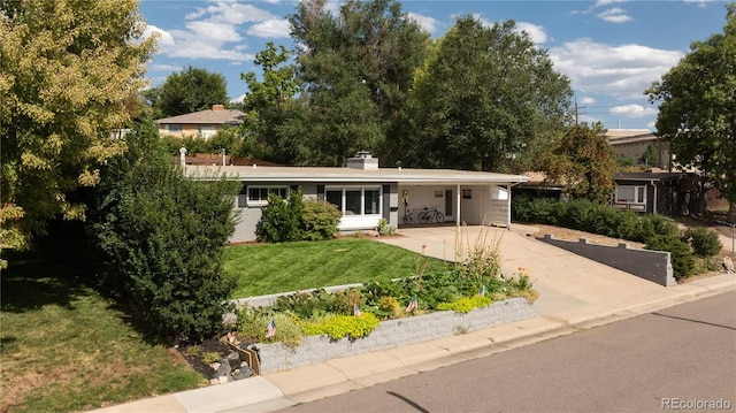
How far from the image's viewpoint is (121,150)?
9.86m

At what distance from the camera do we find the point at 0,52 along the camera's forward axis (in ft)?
24.4

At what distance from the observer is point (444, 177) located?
22.4 metres

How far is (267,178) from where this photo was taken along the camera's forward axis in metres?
18.2

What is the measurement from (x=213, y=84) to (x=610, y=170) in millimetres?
57800

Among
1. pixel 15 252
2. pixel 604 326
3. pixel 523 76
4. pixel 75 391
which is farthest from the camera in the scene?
pixel 523 76

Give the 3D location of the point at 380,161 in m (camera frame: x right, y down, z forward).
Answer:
(1.03, -3.82, 46.09)

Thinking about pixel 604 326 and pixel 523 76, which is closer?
pixel 604 326

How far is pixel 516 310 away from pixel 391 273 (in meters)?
3.90

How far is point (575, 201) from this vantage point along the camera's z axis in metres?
24.7

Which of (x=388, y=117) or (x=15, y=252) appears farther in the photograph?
(x=388, y=117)

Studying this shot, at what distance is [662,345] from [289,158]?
34.3 metres

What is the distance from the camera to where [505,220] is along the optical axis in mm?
24562

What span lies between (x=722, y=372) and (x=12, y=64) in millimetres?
11476

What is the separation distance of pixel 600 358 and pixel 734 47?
97.3ft

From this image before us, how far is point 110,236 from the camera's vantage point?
9.96m

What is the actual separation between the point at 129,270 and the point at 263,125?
34682mm

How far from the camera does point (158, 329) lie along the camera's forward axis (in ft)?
30.2

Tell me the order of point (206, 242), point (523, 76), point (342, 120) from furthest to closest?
point (342, 120)
point (523, 76)
point (206, 242)

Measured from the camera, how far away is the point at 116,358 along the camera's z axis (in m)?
8.35

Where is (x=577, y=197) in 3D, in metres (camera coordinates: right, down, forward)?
(10.36, -0.45, 26.72)

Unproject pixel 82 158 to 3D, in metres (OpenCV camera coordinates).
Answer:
(-4.84, -0.82, 9.16)

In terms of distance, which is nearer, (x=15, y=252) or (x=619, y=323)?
(x=619, y=323)
